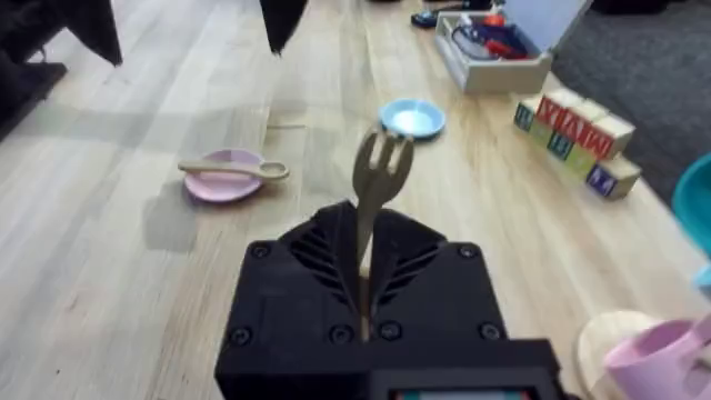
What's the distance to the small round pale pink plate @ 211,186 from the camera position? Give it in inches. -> 15.6 inches
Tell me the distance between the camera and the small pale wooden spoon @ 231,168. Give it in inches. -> 15.7 inches
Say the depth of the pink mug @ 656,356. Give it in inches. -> 8.0 inches
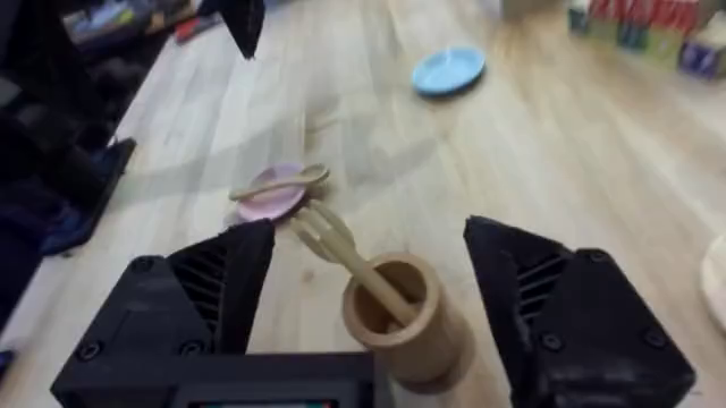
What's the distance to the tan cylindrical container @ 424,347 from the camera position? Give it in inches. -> 8.7 inches
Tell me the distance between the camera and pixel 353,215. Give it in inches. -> 14.2 inches
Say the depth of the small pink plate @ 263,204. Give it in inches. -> 16.1 inches
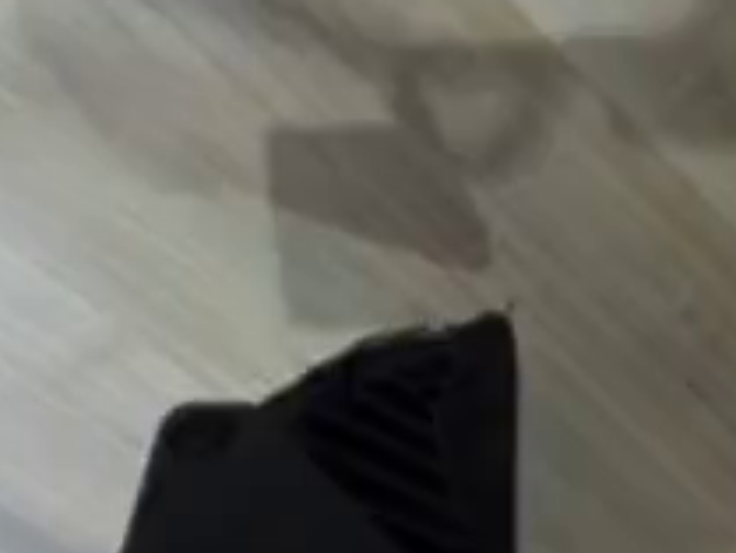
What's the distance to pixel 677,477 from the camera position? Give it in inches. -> 9.3 inches
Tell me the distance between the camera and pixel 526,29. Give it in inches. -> 7.4 inches
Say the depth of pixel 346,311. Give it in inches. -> 8.7 inches
